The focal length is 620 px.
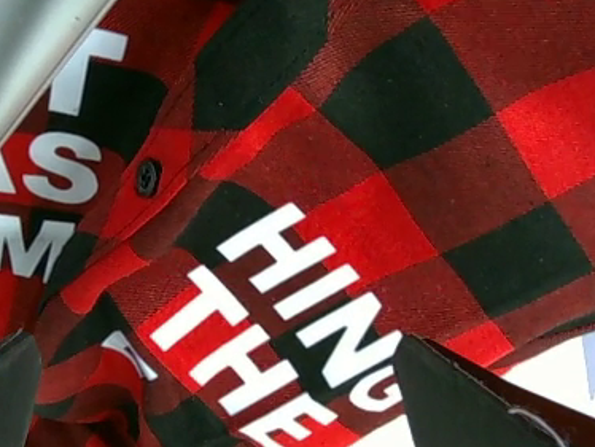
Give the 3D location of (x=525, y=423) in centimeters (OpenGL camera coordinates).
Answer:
(3.3, -2.9, -9.2)

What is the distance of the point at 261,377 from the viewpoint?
251mm

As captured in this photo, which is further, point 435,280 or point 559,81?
point 435,280

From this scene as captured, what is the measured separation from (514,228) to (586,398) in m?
0.427

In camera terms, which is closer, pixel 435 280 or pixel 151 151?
pixel 151 151

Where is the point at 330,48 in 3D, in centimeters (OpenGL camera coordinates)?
(0.8, 4.6, -17.1)

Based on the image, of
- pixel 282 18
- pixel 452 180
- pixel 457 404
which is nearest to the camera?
pixel 457 404

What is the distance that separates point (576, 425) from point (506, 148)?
4.64 inches

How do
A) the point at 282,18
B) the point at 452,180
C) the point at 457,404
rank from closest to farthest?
the point at 457,404 → the point at 282,18 → the point at 452,180

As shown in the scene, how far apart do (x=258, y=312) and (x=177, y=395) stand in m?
0.056

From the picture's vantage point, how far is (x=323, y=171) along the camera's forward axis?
20.0 centimetres

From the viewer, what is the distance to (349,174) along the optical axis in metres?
0.202

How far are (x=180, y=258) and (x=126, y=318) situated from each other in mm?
37

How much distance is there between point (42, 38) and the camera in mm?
96

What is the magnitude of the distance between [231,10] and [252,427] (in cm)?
17.1

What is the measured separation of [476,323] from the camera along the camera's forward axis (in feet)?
0.774

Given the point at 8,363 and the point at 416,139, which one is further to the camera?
the point at 416,139

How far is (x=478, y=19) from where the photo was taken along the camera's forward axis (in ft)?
0.560

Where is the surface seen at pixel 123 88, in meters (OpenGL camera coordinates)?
(-0.058, 0.045, -0.205)

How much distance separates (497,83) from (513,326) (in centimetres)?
9.7

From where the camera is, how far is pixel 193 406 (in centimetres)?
25.7

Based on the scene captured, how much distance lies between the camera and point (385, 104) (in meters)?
0.185

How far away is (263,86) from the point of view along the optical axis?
0.172 meters
